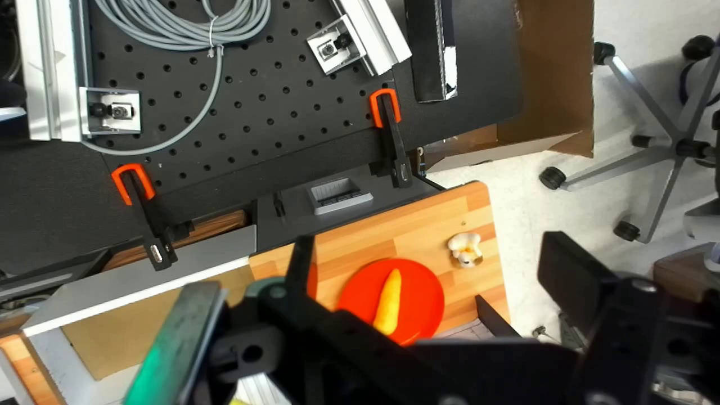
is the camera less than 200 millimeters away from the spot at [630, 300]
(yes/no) yes
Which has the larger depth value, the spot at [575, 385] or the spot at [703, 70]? spot at [703, 70]
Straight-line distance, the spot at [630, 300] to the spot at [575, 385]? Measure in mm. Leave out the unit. 50
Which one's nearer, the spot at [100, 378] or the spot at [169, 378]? spot at [169, 378]
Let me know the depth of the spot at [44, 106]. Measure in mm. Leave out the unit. 348
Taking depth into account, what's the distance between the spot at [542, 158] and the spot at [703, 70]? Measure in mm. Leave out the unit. 524
